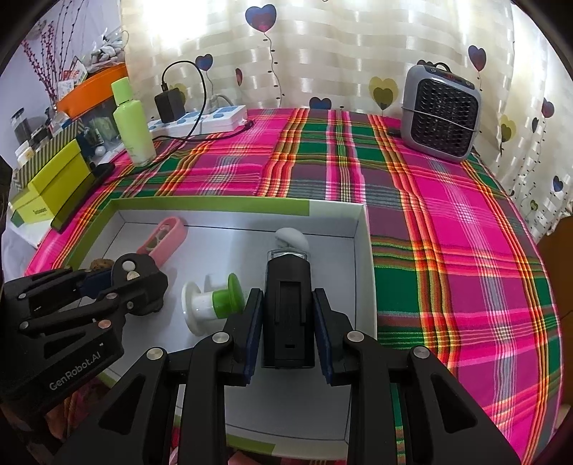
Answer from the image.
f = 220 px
how far away is the surface at (114, 207) from the camera in this shot
I need it in metres. No need to be exact. Use a full sentence. Answer: Relative to the camera, the surface at (114, 207) sits at a depth of 0.18 m.
What's the camera depth reading for the surface at (375, 248)? I need it in metres. No need to be exact. Use a full sentence. Answer: The surface at (375, 248) appears at a camera distance of 0.16 m.
Tell me: the surface at (374, 77) or the surface at (424, 308), which is nearer the camera? Use a full sentence. Answer: Between the surface at (374, 77) and the surface at (424, 308), the lens is nearest to the surface at (424, 308).
So which is further, the surface at (443, 155) or the surface at (457, 293)? Use a full sentence. Answer: When the surface at (443, 155) and the surface at (457, 293) are compared by camera distance, the farther is the surface at (443, 155).
Can you tell how far the surface at (455, 255) is from the camera? I need it in metres. No need to be exact. Use a full sentence. Answer: The surface at (455, 255) sits 0.15 m from the camera.
